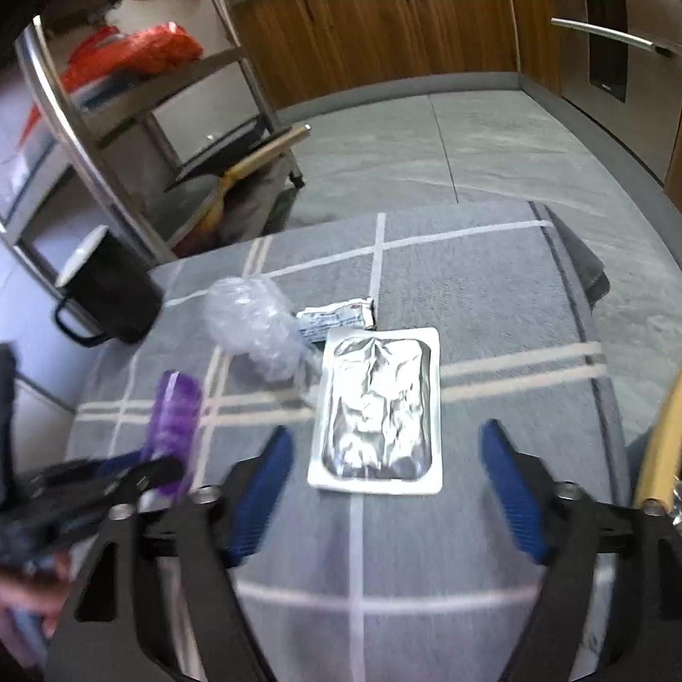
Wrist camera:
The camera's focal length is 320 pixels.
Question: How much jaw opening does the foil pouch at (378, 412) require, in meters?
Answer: Roughly 0.068 meters.

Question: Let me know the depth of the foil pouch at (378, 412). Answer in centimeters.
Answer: About 16.6 centimeters.

